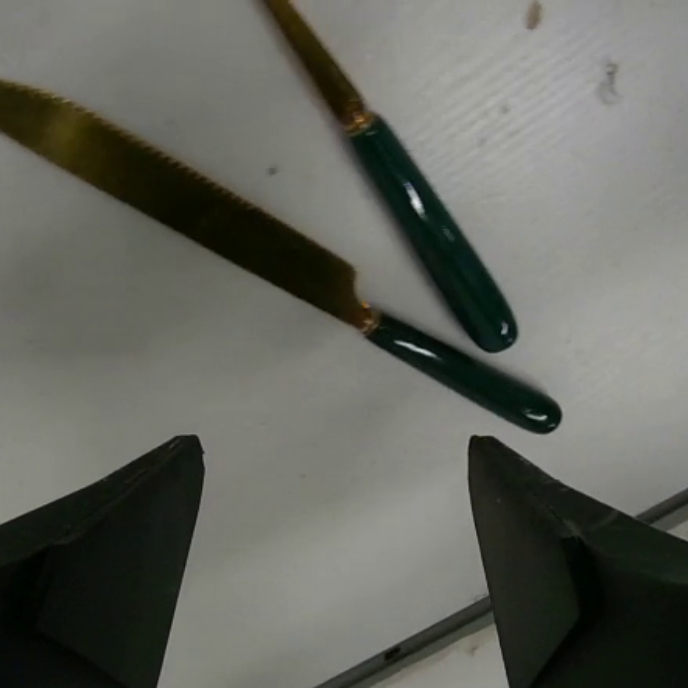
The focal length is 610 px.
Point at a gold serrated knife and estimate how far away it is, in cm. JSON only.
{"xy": [47, 123], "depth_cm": 13.5}
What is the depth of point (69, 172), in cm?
14.2
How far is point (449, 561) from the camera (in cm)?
26.6
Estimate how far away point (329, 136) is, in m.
0.148
